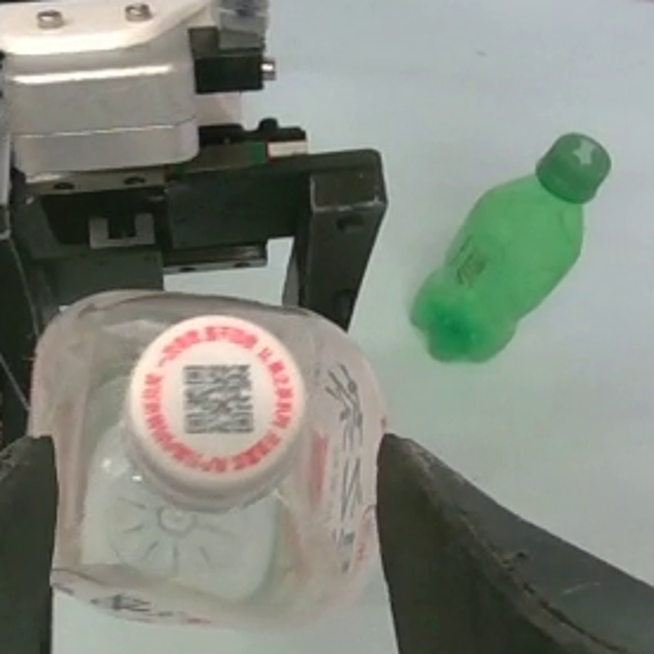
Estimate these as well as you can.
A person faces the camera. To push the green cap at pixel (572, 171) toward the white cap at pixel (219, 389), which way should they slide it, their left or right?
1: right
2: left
1: right

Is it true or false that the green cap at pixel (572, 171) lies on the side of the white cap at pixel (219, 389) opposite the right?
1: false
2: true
1: false

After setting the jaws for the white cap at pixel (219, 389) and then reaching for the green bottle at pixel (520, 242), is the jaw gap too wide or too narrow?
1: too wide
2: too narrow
2: too narrow

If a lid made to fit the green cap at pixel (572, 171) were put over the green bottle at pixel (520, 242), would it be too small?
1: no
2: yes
2: yes

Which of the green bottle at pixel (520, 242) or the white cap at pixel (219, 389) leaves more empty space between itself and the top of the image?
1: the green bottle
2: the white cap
2: the white cap

